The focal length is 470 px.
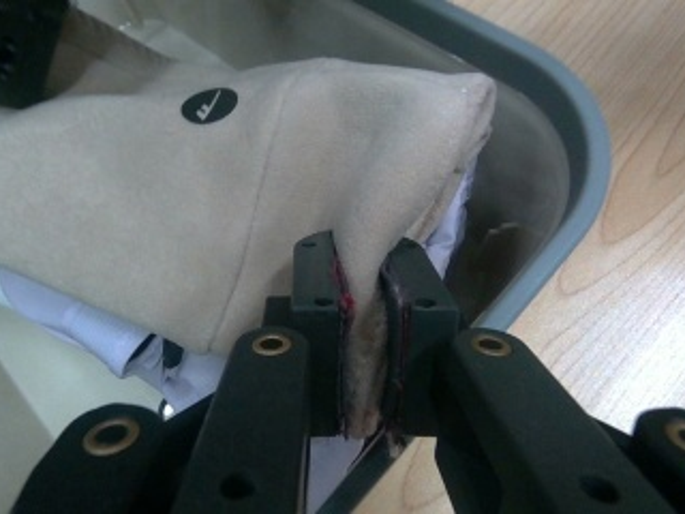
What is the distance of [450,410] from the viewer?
73mm

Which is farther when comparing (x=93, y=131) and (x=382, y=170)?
(x=93, y=131)

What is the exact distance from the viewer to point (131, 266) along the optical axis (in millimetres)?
115

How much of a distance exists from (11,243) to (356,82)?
0.10m

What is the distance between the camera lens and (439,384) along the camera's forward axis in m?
0.08

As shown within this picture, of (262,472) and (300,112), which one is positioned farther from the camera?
(300,112)

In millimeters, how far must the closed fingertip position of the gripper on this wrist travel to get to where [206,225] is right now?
40

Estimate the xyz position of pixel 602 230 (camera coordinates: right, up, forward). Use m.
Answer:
(0.103, 0.011, 0.191)

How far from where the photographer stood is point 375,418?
8.8 cm

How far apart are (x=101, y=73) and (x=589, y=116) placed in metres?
0.15

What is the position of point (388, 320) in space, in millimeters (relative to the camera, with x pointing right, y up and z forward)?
(8, -12, 88)

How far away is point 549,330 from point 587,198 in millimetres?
89

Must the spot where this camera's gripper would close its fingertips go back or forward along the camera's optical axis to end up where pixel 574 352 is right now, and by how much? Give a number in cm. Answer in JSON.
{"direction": "forward", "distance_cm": 6.0}

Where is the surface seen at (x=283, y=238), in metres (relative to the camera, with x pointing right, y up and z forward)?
(-0.015, 0.004, 0.114)

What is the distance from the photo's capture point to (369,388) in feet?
0.29

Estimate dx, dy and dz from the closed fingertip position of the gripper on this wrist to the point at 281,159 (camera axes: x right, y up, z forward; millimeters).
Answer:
(-17, 32, 3)

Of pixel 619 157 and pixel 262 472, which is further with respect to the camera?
pixel 619 157

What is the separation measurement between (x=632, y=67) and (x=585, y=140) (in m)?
0.15

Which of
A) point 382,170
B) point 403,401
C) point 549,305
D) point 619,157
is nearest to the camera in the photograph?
point 403,401

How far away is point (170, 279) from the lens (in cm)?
11.4

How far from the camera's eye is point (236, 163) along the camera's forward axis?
12.1 centimetres

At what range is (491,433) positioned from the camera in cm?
6.0

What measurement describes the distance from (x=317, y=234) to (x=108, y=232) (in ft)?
0.18

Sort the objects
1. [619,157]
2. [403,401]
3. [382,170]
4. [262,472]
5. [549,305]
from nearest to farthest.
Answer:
[262,472], [403,401], [382,170], [549,305], [619,157]

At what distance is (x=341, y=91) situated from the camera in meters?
0.11

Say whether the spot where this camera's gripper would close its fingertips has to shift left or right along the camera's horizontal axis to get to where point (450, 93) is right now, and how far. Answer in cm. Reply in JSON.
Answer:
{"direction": "right", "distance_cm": 2.2}

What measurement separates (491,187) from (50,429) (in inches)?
7.64
